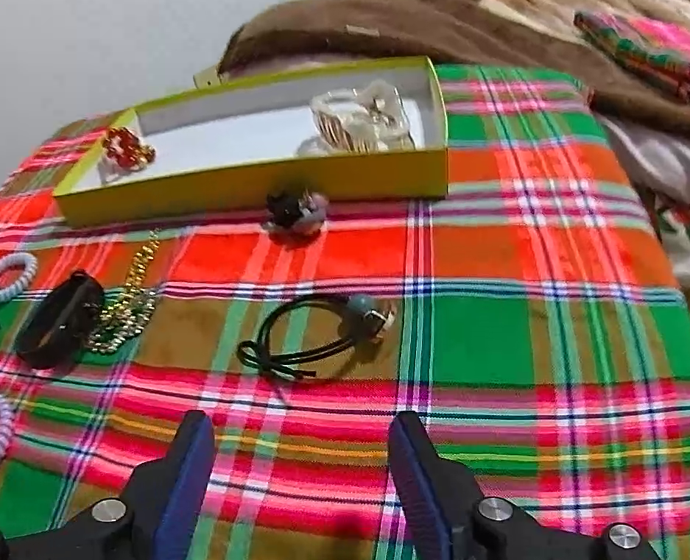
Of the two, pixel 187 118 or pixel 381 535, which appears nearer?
pixel 381 535

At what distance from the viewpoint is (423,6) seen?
53.2 centimetres

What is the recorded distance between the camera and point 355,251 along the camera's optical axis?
0.760ft

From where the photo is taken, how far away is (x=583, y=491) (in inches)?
5.22

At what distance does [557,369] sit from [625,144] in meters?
0.337

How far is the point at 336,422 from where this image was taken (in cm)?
16.9

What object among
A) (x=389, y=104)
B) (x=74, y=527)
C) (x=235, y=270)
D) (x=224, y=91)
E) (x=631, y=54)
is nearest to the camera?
(x=74, y=527)

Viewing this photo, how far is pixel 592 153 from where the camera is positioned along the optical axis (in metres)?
0.263

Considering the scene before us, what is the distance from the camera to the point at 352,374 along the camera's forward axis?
0.183m

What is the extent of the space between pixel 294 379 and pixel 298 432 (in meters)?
0.025

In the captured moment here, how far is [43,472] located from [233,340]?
0.374 ft

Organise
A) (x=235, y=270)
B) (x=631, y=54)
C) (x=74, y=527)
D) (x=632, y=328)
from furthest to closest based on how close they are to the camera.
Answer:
1. (x=631, y=54)
2. (x=235, y=270)
3. (x=632, y=328)
4. (x=74, y=527)

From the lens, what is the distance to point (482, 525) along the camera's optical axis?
7.1 centimetres

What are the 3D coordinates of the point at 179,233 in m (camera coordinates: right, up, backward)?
(-0.102, 0.030, -0.268)

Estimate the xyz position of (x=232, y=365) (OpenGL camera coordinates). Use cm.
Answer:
(-4.9, -3.8, -19.3)

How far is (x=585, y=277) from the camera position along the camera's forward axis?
196 millimetres

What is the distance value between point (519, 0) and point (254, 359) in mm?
754

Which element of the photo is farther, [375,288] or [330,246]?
[330,246]

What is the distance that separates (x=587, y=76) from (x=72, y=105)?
101.7cm

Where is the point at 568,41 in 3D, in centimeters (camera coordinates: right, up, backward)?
(33.4, 35.0, -53.9)

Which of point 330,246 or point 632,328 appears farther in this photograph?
point 330,246

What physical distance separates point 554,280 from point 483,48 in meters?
0.421

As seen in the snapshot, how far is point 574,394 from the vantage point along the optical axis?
0.160 metres
